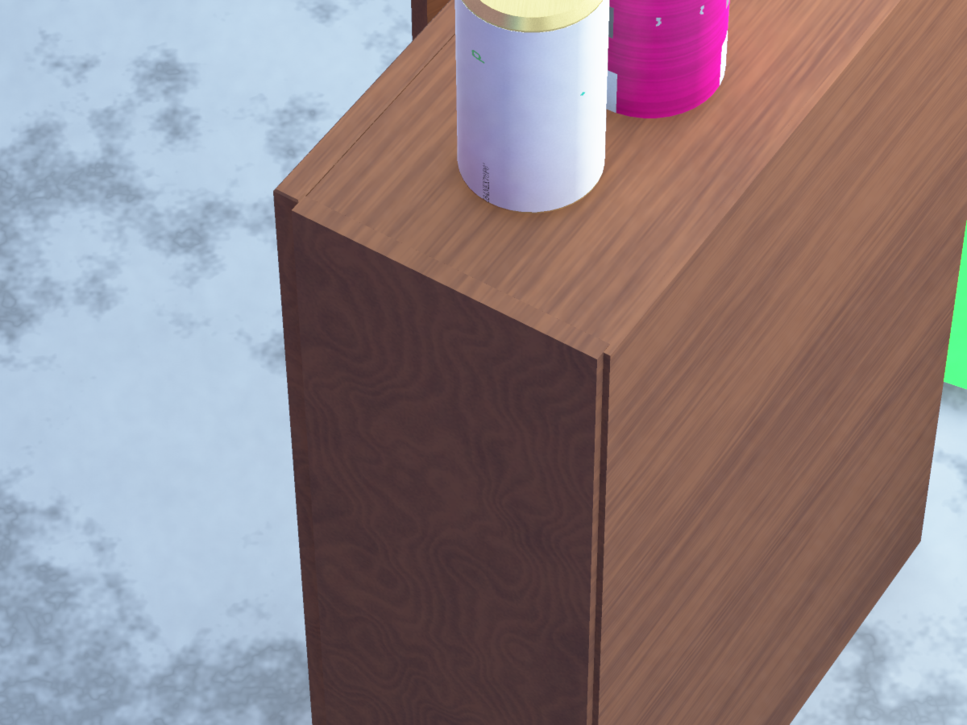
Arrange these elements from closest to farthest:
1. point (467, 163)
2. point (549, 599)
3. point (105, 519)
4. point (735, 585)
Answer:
point (467, 163) → point (549, 599) → point (735, 585) → point (105, 519)

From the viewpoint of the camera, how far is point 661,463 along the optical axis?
1.701 metres

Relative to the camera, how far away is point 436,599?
5.867 ft

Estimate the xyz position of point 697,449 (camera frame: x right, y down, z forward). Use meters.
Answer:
(0.102, 0.041, 1.739)

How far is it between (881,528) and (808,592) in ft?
0.324

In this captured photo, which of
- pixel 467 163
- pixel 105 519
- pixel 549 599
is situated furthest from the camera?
pixel 105 519

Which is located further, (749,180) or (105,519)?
(105,519)

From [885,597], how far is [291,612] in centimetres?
35.3

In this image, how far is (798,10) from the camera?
1.710 meters

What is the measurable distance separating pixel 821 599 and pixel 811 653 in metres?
0.046

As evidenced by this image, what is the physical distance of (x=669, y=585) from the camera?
1794mm

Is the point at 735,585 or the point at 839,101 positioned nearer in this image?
the point at 839,101

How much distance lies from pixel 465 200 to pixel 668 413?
0.141 meters

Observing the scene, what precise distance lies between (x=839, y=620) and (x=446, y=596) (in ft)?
1.320

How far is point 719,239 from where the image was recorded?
1635 millimetres

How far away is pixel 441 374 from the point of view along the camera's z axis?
5.416 feet

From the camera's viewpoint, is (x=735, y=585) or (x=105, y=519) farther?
(x=105, y=519)

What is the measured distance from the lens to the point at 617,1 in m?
1.606

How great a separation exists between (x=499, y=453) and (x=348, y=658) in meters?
0.251

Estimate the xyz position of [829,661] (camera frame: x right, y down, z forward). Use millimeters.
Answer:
(202, 175, 2135)

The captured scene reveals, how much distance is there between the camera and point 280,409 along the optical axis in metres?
2.270

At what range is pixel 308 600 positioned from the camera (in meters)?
1.875

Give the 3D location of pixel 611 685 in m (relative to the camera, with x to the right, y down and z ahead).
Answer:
(0.062, 0.157, 1.782)
